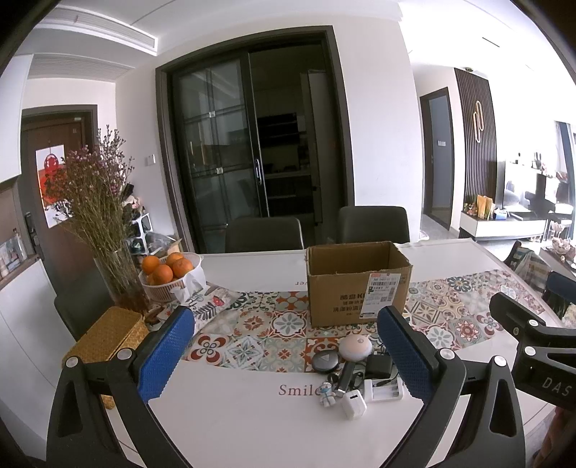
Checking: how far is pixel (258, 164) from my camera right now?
The depth is 1721 millimeters.
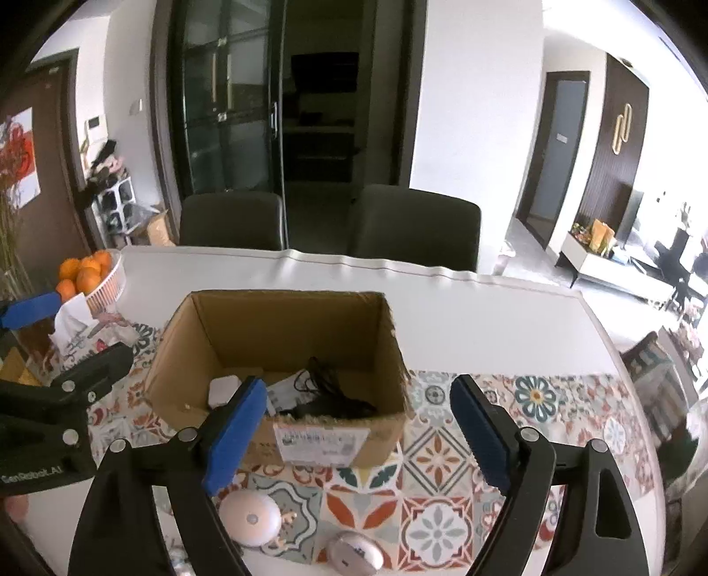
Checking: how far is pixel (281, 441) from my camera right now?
The depth is 209 millimeters.
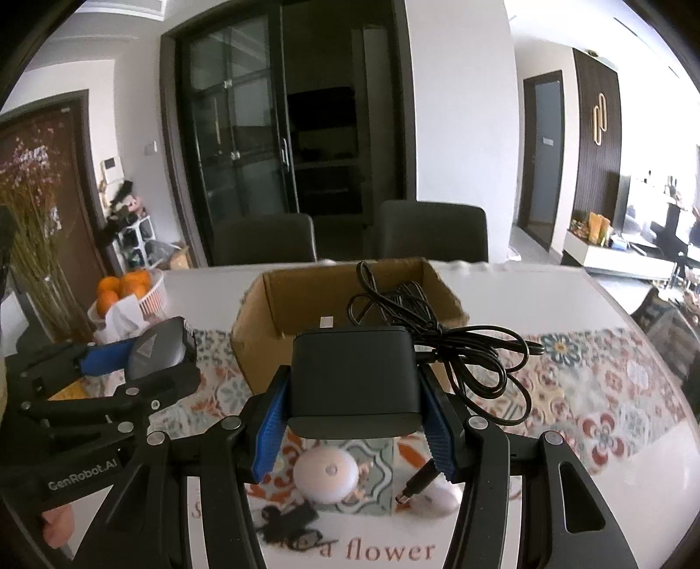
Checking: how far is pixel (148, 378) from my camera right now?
The depth is 99 millimeters.
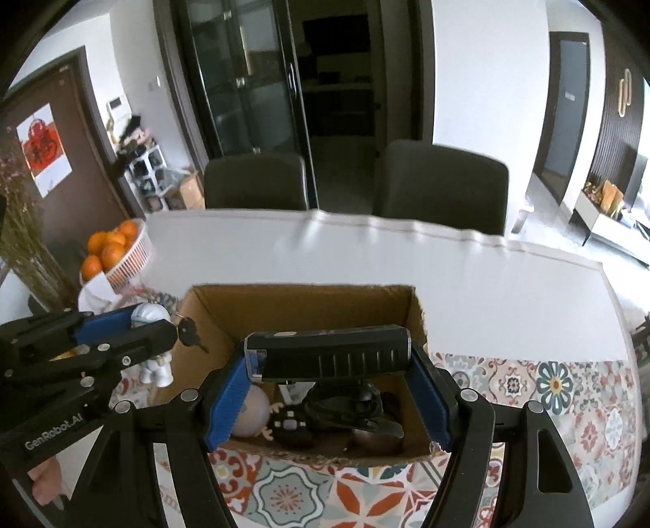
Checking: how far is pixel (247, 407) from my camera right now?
The depth is 258 millimeters.
